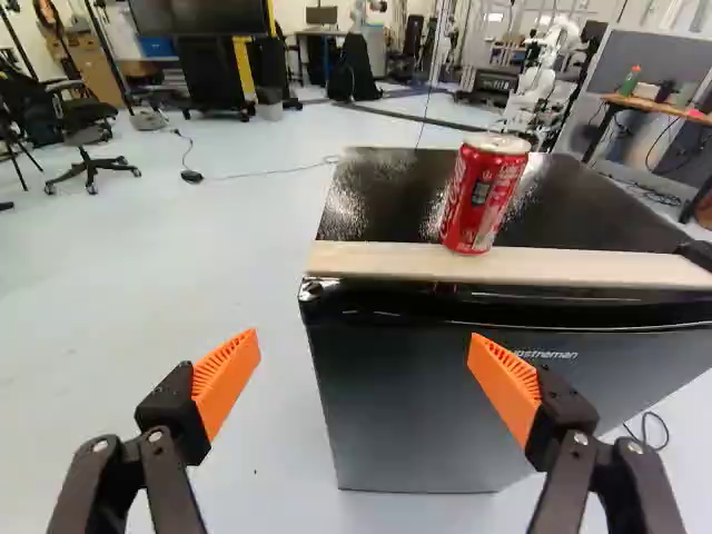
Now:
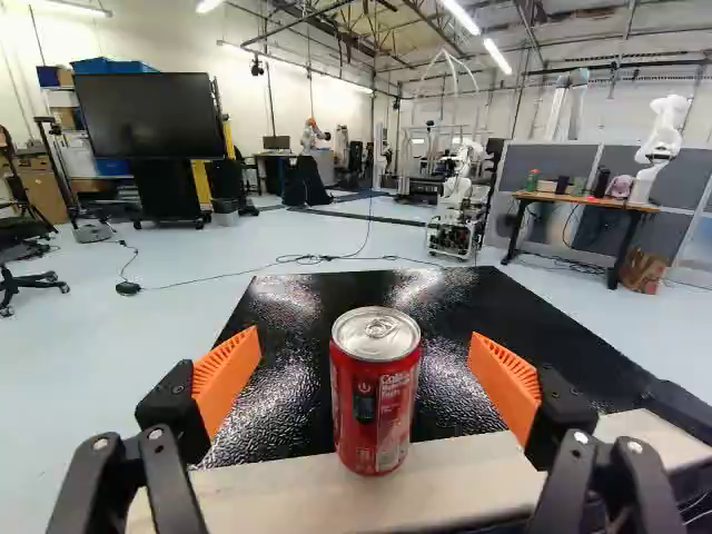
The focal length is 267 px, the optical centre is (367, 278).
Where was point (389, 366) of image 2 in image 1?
[513, 159]
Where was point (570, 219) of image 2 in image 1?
[662, 137]
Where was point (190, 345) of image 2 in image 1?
[255, 231]
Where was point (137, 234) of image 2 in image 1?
[187, 124]
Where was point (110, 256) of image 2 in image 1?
[169, 144]
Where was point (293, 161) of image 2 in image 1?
[339, 42]
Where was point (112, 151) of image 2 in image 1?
[156, 27]
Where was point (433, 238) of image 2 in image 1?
hidden
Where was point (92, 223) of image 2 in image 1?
[146, 110]
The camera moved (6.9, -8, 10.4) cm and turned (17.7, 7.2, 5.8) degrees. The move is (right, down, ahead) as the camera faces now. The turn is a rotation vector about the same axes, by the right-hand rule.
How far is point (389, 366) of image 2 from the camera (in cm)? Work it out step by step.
Same point in image 1: (513, 159)
Lens distortion: small
Without the rotation = (513, 159) rotated by (-17.7, -7.2, -5.8) degrees = (455, 242)
Parallax in y = 242 − 366 = -124 px
Pixels from centre = 242 − 278 = -36 px
Depth = (focal length × move down − pixels from centre × move ahead) / parallax = (267 × (-8) − (-36) × 10.4) / (-124) = (-2136 − (-374.4)) / (-124) = -1761.6 / (-124) = 14.2 cm
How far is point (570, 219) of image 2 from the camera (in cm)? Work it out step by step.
Same point in image 1: (662, 137)
Lens distortion: too large to triangulate
Depth by eye ≈ 289.4 cm
